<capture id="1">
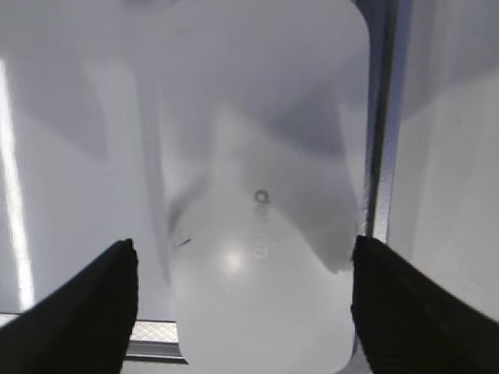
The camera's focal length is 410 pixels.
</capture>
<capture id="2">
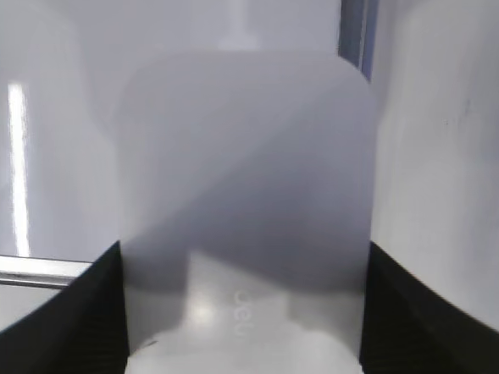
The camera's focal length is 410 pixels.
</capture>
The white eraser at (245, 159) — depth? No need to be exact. Somewhere near 4 inches.
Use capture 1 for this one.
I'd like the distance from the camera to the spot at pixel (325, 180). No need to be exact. Its depth is about 5 inches.
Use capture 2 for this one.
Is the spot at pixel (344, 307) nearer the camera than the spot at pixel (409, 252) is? yes
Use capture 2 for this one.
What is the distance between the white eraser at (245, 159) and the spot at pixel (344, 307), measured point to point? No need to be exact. Roughly 2 inches in a straight line.
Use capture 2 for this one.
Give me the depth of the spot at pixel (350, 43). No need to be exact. Looks like 9 inches.
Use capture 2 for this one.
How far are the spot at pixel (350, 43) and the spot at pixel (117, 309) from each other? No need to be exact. roughly 7 inches
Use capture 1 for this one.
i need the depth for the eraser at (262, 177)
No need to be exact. The depth is 5 inches.
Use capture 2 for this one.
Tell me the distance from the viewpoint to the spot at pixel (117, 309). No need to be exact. Around 4 inches.
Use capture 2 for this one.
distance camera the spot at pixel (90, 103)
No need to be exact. Approximately 9 inches.
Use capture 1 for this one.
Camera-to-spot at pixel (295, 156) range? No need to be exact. Approximately 5 inches.
